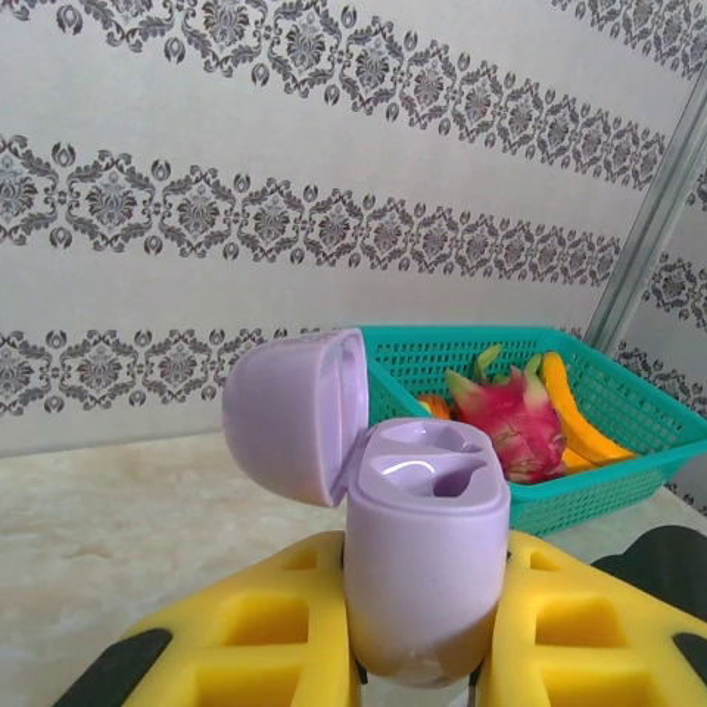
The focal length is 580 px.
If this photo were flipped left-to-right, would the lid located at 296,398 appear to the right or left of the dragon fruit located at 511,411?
right

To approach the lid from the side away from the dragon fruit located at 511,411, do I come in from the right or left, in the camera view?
left

